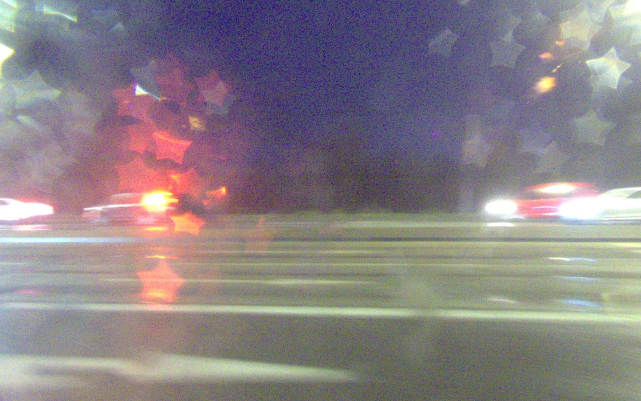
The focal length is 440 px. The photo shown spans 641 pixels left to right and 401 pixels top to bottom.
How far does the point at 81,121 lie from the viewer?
39343 mm

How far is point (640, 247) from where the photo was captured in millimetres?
9190

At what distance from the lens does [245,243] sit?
1215cm

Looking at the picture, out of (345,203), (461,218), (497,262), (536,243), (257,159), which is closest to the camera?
(497,262)

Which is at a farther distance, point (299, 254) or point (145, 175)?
point (145, 175)

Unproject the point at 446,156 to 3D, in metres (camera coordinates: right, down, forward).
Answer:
(9.83, -3.35, 33.97)

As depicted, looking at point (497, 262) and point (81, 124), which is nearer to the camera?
point (497, 262)

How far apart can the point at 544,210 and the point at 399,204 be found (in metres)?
14.9

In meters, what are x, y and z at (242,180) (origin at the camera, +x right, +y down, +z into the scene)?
(-12.82, -3.33, 74.81)

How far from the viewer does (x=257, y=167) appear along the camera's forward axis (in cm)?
7033

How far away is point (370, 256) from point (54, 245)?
8.87 metres

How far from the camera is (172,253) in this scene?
10549 millimetres

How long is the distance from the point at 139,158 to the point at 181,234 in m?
31.8

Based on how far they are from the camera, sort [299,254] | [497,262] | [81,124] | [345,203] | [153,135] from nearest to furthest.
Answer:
1. [497,262]
2. [299,254]
3. [345,203]
4. [81,124]
5. [153,135]

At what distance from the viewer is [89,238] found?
13.7 meters

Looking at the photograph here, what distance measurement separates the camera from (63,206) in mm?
41256

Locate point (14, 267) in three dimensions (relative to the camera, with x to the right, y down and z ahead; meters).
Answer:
(-6.17, 1.29, 9.39)

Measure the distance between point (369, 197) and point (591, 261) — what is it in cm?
2728

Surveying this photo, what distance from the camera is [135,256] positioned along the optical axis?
1016 centimetres

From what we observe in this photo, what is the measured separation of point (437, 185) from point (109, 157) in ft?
91.8

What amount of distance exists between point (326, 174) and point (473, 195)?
465 inches

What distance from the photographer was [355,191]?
115 feet
